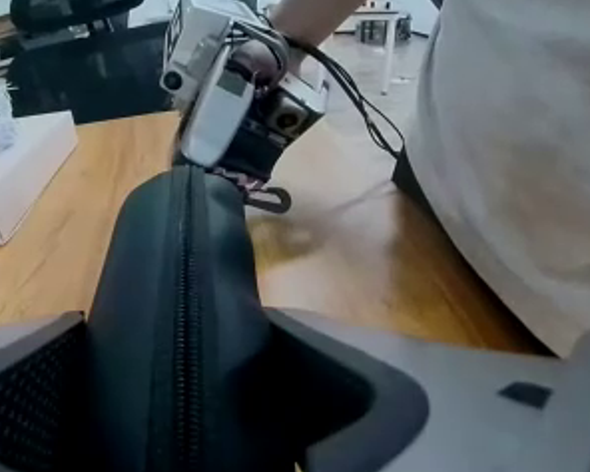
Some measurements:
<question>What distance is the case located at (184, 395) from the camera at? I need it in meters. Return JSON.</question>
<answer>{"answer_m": 0.080}</answer>
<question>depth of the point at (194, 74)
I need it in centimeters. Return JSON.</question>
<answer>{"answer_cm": 20.9}</answer>
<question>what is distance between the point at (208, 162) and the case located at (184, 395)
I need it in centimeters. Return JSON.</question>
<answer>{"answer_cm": 12.3}</answer>
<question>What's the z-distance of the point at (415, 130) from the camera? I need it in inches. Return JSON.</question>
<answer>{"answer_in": 11.0}</answer>
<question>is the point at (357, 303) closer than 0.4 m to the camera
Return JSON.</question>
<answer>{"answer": true}</answer>
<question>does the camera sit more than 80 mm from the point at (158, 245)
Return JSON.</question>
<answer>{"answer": true}</answer>
